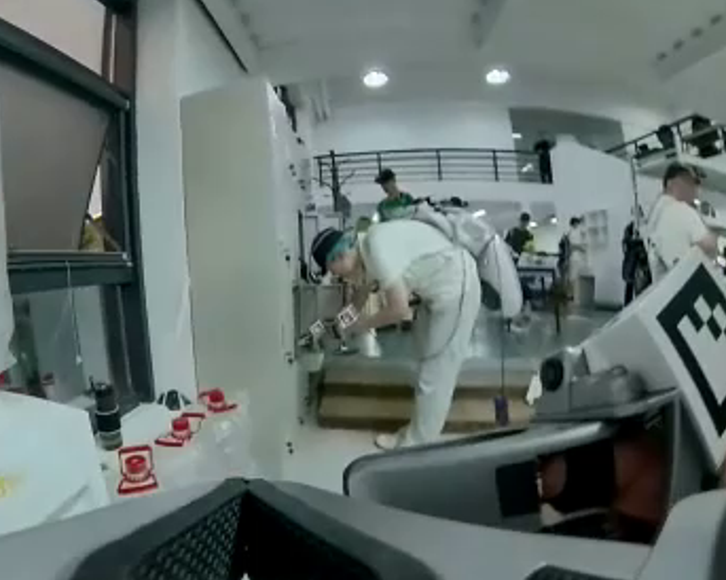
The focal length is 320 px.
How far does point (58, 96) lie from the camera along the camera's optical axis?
2.548ft

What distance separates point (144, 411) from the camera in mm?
1148

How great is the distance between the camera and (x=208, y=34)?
157.2cm

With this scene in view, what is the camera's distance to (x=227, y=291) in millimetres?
1247

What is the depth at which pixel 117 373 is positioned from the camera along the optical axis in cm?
120.9

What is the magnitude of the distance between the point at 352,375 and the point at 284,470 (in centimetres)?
110.1

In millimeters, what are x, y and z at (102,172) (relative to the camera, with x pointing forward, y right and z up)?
(1123, -1151, 605)

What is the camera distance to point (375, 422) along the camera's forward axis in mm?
1995

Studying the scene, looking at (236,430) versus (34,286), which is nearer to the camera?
(34,286)

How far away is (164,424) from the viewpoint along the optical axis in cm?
106.2

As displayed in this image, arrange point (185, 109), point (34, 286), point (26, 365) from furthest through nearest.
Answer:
point (185, 109) > point (26, 365) > point (34, 286)

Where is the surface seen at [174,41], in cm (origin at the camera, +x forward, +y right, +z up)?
(117.5, -78.4, 125.8)

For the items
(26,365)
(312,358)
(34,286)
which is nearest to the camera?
(34,286)

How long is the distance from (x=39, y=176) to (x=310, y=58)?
2337 mm

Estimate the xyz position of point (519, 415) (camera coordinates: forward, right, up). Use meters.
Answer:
(2.102, 1.079, -0.790)

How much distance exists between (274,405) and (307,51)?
106.89 inches

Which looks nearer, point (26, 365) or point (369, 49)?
point (26, 365)

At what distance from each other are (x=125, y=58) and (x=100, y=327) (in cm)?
140.5

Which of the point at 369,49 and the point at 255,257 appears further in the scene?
the point at 369,49

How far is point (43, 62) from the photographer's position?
0.623m

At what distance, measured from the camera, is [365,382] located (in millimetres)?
2312

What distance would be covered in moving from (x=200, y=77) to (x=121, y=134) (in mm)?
585

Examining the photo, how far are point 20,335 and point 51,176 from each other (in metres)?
0.678
